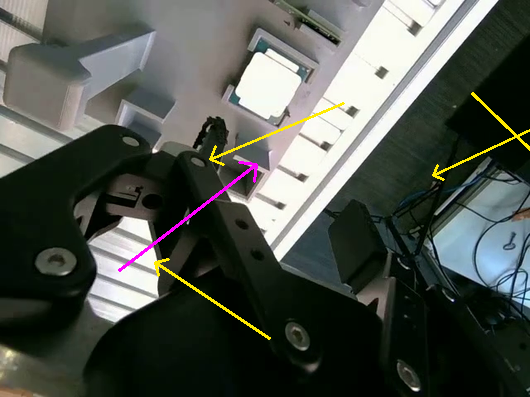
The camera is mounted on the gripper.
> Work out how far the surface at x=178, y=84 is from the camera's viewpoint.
Looks like 274 mm.
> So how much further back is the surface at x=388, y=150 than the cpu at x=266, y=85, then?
It's 964 mm farther away.
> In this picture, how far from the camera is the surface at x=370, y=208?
I'd say 1372 mm.
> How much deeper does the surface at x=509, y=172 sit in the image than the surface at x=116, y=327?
The surface at x=509, y=172 is 827 mm farther back.
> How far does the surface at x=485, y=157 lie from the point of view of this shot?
The depth is 1133 mm.
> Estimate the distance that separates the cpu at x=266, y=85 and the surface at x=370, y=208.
Roughly 1205 mm in a straight line.
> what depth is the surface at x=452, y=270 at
1383 mm, roughly.
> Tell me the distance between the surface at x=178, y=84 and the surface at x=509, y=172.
Around 965 mm.
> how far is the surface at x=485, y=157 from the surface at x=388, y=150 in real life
It's about 322 mm.
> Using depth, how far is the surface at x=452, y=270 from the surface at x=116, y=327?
I'd say 1589 mm.
